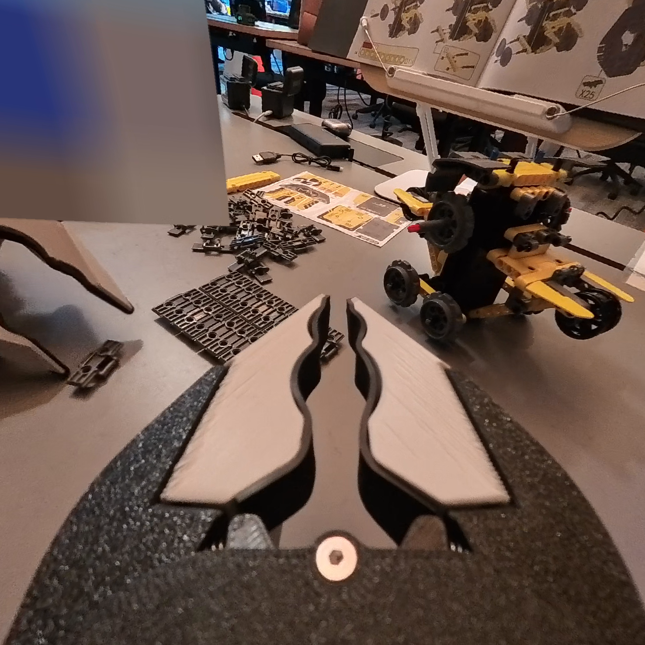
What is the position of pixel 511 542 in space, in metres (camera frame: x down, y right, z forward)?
(0.036, 0.031, 0.055)

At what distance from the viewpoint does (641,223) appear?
263.2 cm

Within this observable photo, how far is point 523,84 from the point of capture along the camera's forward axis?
0.33 meters

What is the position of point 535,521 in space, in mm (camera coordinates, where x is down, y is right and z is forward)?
(34, 37, 57)

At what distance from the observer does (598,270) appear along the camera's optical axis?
393mm

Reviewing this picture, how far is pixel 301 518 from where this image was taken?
0.553 feet

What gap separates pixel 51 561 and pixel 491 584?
67 millimetres

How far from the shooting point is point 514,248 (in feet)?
0.78

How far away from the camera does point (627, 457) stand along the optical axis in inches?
8.13

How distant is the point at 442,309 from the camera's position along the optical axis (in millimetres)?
250

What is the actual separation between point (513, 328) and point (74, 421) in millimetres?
321

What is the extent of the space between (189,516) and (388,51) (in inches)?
20.52

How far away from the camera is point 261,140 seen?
2.112 feet

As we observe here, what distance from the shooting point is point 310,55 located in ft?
6.37

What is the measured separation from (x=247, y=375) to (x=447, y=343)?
0.716 ft

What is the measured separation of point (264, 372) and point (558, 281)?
0.21 metres

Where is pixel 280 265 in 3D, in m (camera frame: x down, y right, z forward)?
(-0.052, -0.038, 0.340)
